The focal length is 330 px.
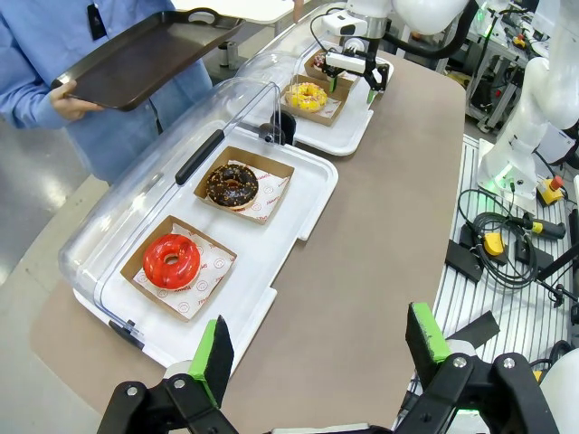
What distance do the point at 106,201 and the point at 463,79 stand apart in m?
2.67

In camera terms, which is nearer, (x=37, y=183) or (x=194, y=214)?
(x=194, y=214)

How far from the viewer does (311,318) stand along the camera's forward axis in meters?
0.49

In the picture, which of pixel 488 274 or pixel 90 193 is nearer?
pixel 488 274

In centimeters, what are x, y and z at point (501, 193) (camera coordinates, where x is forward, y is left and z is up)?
(83.6, -63.7, 8.3)

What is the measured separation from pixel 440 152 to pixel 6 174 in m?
2.50

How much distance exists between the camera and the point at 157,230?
1.682 feet

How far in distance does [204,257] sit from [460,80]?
8.286ft

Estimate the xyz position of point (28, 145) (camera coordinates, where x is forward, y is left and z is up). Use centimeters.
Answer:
(181.2, 189.5, 55.3)

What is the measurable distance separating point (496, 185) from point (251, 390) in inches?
34.17

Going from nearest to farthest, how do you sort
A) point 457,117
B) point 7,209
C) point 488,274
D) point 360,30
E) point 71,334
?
point 71,334 → point 360,30 → point 488,274 → point 457,117 → point 7,209

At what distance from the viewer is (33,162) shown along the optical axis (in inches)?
68.09

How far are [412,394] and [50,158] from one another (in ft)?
7.59

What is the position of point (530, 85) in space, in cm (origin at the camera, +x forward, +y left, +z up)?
(65.2, -64.8, 36.3)

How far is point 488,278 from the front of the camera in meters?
0.70

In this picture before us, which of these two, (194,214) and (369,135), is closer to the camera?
(194,214)

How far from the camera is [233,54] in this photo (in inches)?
61.20

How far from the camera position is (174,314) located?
456 mm

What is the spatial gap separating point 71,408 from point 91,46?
1406 millimetres

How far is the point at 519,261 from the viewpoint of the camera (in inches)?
28.60

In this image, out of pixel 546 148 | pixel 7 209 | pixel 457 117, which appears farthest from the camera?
pixel 546 148

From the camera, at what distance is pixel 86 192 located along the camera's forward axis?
1633 millimetres

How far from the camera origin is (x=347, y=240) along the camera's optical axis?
56.4 cm
